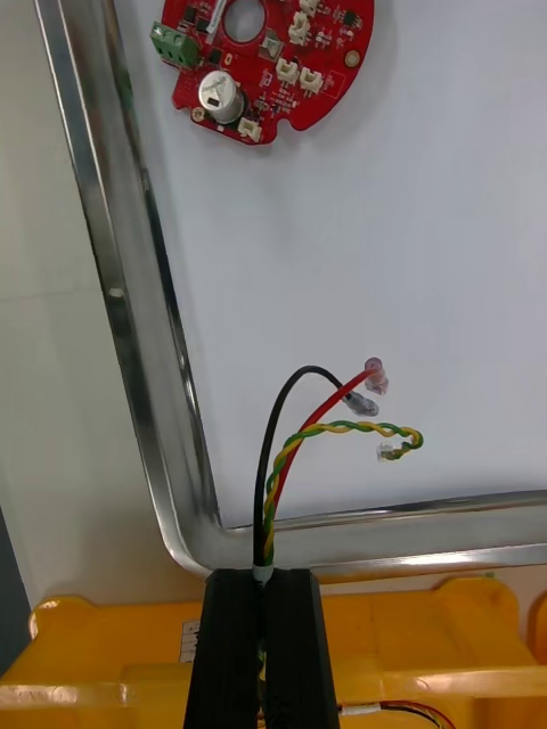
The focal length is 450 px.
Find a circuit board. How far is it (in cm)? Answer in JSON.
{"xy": [299, 62], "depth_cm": 18.6}
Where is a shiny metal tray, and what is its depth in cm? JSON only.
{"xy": [86, 57], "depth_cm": 18.3}
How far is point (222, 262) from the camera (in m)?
0.221
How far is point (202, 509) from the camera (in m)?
0.242
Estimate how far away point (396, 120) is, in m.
0.201
